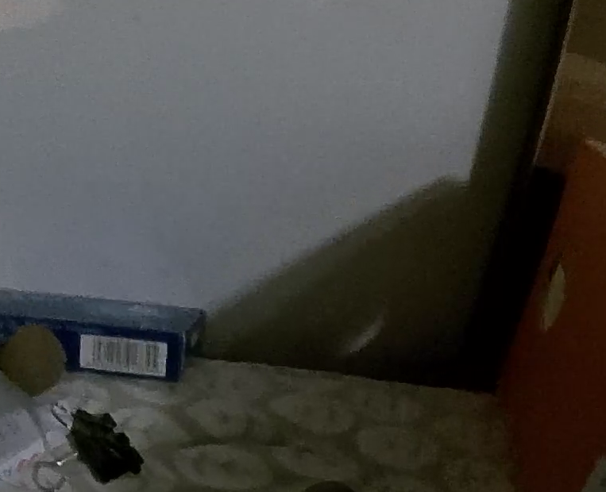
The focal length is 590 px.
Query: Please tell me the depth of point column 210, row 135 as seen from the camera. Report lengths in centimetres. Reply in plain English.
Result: Measured from the camera, point column 210, row 135 is 21.5 cm away.
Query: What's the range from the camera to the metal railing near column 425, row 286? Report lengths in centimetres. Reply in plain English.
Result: The camera can't see the metal railing from here.
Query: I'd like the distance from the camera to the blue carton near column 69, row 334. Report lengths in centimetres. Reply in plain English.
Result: The distance between the lens and the blue carton near column 69, row 334 is 18.4 cm.
